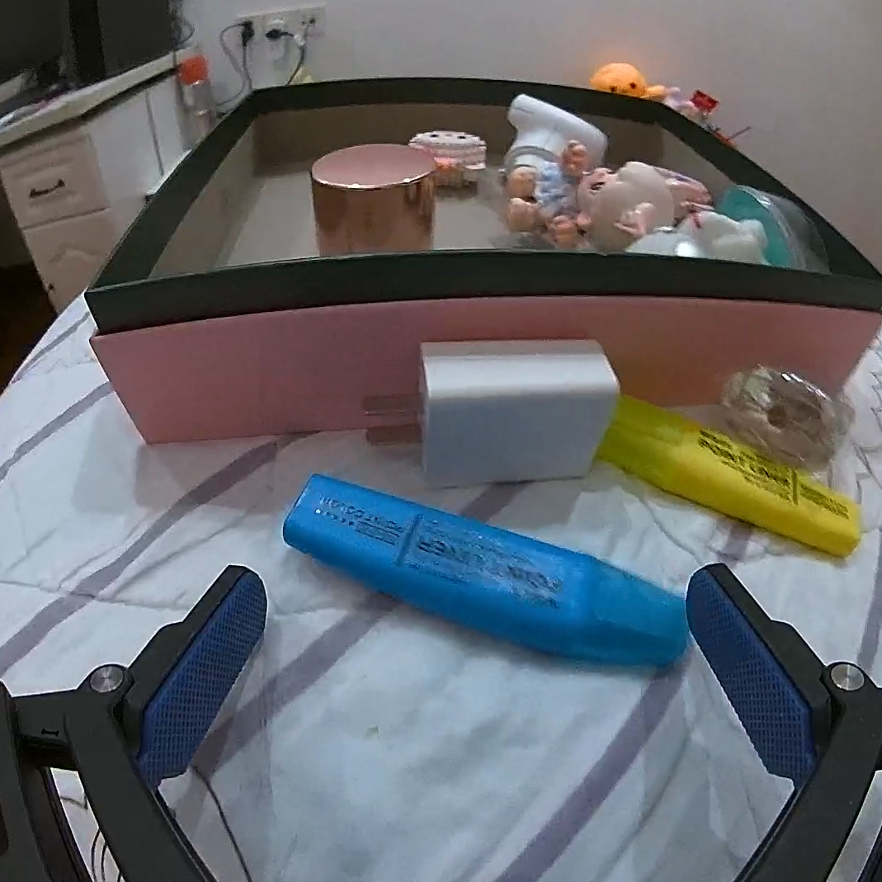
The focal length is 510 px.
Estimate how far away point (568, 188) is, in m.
0.194
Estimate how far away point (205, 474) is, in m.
0.135
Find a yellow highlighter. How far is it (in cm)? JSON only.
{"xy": [655, 444], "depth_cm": 14.3}
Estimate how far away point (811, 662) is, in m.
0.066
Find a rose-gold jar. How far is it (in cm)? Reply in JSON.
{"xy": [370, 191], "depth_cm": 15.1}
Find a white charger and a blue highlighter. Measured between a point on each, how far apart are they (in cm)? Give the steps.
White charger: at (504, 411), depth ≈ 12.3 cm
Blue highlighter: at (485, 578), depth ≈ 11.0 cm
Gap in the image plane ≈ 3.8 cm
Depth gap = 12.3 - 11.0 = 1.3 cm
Straight-line distance = sqrt(gap in the image plane^2 + depth gap^2) = sqrt(3.8^2 + 1.3^2) = 4.0 cm
